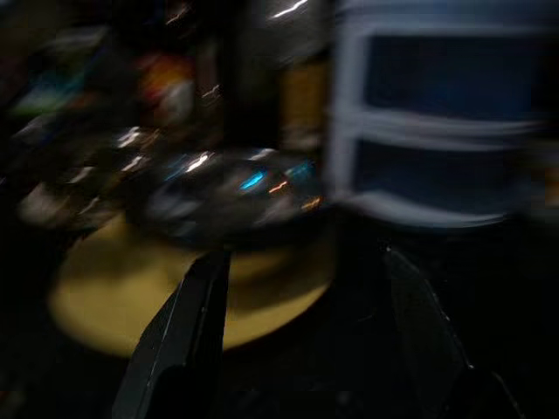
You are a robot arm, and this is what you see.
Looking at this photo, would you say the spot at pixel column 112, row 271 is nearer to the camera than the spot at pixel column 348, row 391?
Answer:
no
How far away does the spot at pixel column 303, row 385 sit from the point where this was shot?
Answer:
roughly 20.6 centimeters
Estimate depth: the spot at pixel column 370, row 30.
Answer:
roughly 34.5 centimeters
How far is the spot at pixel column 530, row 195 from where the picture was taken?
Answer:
roughly 40.4 centimeters
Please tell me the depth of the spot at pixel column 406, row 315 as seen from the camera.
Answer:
roughly 9.4 centimeters
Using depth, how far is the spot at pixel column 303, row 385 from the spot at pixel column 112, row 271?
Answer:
roughly 17.5 centimeters
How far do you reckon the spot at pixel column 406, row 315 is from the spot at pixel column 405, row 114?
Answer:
roughly 30.2 centimeters
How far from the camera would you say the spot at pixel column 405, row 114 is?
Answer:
roughly 35.6 centimeters
